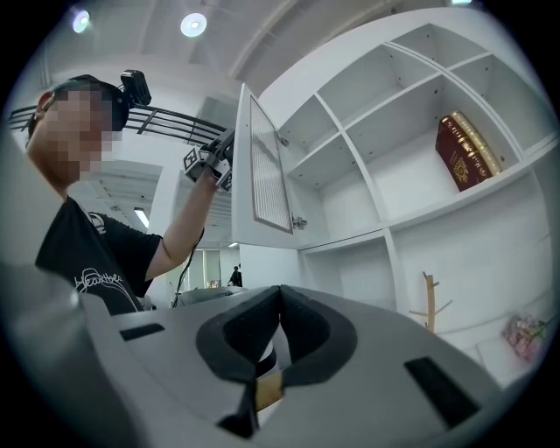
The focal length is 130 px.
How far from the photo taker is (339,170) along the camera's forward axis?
0.538 meters

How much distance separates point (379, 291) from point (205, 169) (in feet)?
2.342

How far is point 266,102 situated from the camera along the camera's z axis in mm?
1419

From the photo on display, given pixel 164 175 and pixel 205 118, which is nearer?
pixel 164 175

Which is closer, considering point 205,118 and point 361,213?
point 361,213

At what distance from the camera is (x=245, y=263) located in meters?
1.344

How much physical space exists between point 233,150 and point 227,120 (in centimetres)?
382.5

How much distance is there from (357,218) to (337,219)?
9.6cm

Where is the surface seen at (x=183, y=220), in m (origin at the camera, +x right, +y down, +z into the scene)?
(-0.254, -0.005, 0.304)

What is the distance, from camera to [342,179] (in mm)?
583

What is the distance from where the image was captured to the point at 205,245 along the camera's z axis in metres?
5.104

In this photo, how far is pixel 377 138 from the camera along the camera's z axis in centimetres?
36.2

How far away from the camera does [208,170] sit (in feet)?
0.996

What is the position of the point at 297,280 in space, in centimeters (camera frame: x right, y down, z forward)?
(10.8, 36.2, 77.4)

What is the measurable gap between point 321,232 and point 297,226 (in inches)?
6.71

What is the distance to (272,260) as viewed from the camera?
982 millimetres

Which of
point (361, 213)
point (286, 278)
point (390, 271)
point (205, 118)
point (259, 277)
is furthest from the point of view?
point (205, 118)

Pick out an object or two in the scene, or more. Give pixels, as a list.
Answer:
- door [262,166]
